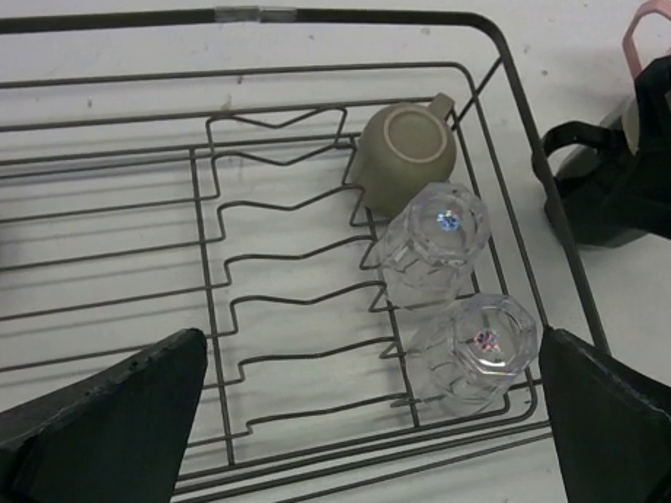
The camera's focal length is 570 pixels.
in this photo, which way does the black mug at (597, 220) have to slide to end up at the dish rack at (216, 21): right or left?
Left.

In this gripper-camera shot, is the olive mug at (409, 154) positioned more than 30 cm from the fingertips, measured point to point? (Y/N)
N.

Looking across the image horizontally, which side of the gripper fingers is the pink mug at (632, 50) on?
Right.

